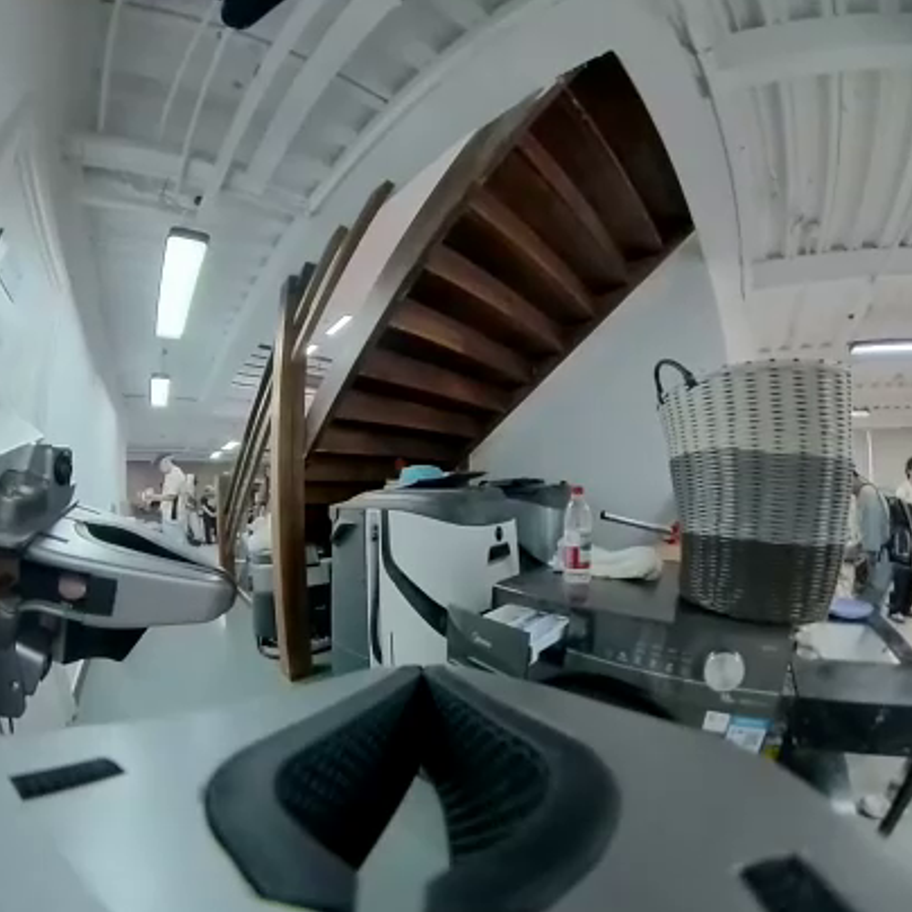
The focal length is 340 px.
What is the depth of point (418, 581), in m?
1.059
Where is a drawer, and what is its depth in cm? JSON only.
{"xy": [518, 635], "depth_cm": 52.3}
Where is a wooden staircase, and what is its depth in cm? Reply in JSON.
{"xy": [294, 500], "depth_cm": 177.6}
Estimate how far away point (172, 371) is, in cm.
323.8
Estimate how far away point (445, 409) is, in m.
2.163
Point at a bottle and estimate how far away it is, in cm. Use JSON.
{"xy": [579, 531], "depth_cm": 73.4}
